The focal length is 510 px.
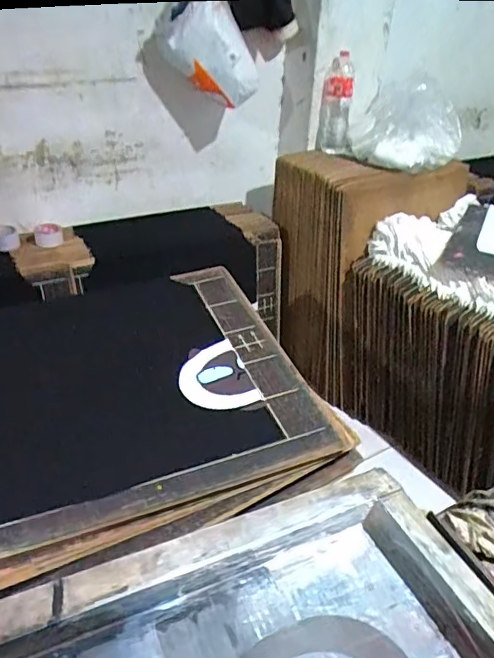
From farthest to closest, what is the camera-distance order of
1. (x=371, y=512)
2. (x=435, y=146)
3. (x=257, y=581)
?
1. (x=435, y=146)
2. (x=371, y=512)
3. (x=257, y=581)

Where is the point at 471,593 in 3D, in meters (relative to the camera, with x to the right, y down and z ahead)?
(0.215, 0.254, 0.487)

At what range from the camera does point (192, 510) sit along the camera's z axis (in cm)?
77.3

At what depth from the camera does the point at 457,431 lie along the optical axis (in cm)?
153.8

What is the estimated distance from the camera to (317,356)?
6.409 feet

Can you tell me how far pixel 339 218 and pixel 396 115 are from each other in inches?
14.54

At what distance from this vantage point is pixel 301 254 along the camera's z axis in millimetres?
1913

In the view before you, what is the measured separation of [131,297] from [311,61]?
1157 millimetres

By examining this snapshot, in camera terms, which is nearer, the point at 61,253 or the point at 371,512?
the point at 371,512

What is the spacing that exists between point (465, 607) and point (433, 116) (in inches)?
59.79

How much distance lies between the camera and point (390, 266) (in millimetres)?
1623

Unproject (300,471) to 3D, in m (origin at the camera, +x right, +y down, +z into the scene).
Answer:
(0.090, 0.237, 0.846)

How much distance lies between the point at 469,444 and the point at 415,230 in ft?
2.268

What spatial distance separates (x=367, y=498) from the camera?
1.880 ft

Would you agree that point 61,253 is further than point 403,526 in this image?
Yes

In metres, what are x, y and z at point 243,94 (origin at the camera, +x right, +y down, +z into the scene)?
(-0.012, -0.742, 1.606)

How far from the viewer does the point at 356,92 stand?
1.747m

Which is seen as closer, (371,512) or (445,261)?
(371,512)

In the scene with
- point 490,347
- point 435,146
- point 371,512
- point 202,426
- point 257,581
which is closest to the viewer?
point 257,581

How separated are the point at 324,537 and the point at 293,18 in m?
1.632

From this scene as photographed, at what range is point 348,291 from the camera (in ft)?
5.727

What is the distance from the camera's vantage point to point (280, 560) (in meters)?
0.538

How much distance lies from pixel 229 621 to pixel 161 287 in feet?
2.798
